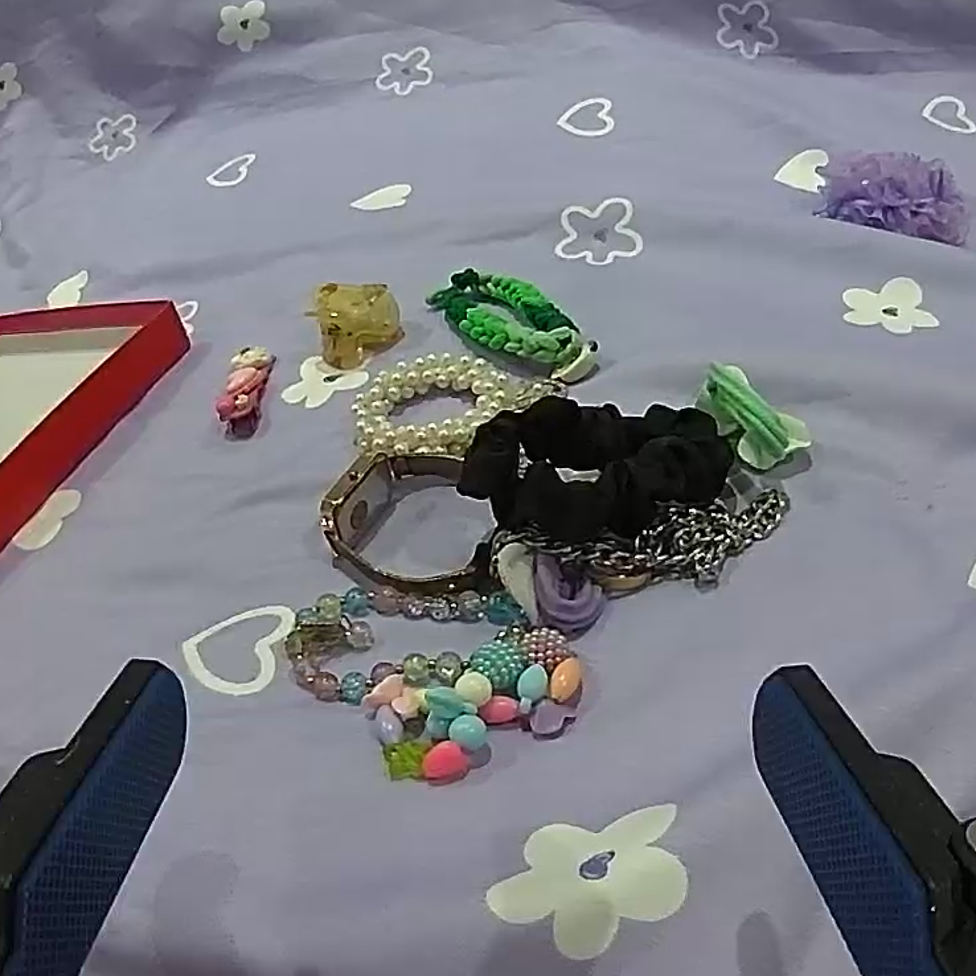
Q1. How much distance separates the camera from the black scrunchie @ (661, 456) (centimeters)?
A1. about 24.5 centimeters

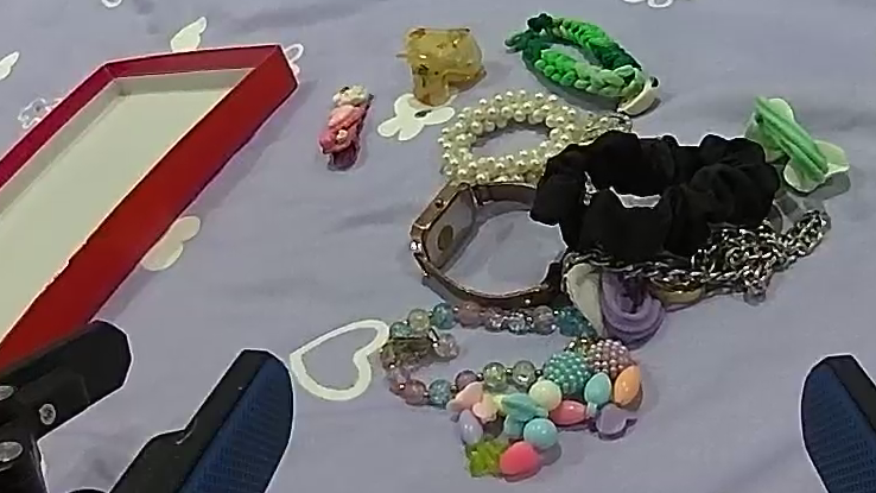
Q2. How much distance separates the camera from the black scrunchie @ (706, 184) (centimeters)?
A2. about 24.7 centimeters

